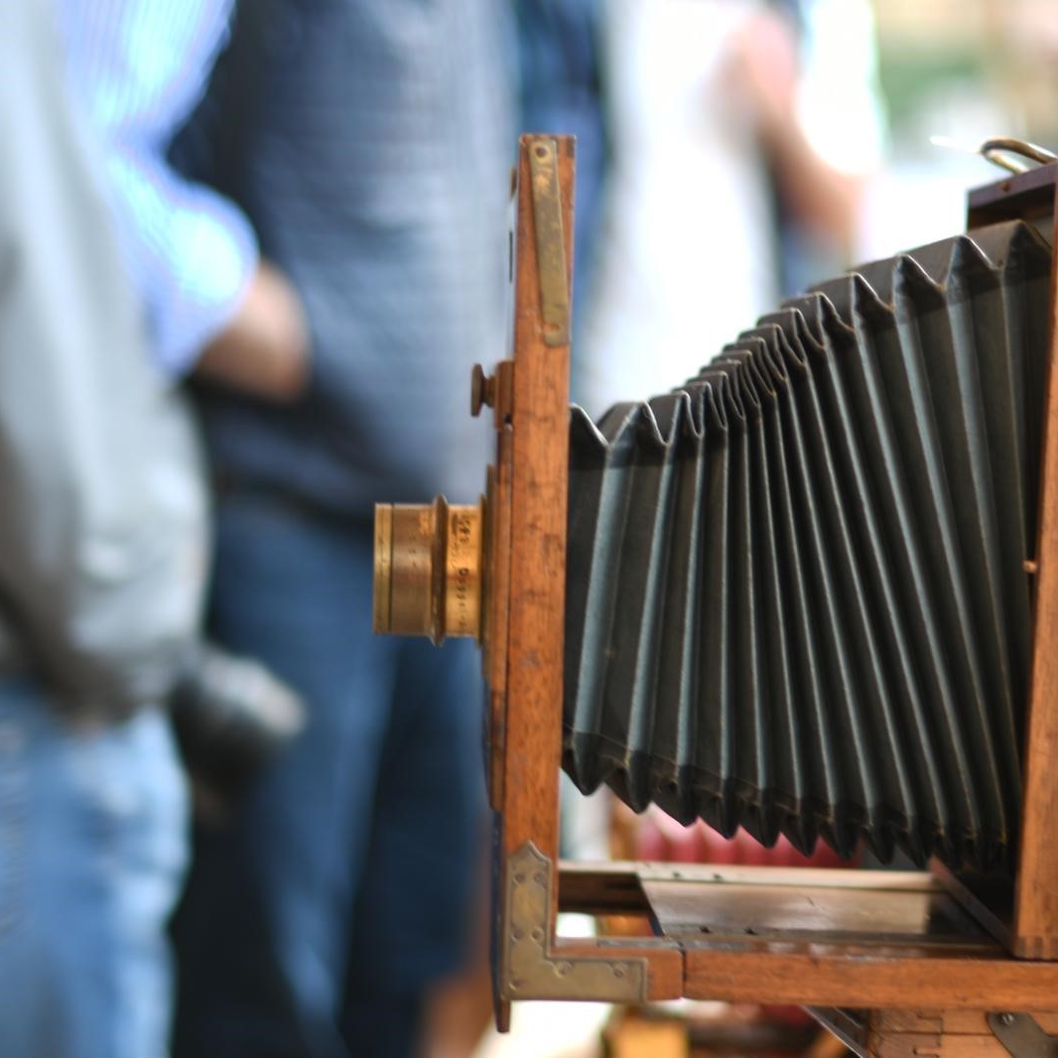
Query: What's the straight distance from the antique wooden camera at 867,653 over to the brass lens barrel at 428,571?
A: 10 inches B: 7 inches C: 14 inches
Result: B
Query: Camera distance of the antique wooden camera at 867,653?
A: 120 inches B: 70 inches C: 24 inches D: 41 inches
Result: D
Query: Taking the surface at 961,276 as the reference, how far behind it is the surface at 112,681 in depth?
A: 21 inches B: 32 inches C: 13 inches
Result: C
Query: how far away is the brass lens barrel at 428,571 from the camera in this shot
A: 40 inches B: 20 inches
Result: A
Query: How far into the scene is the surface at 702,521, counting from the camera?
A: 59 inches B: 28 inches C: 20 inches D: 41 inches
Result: D
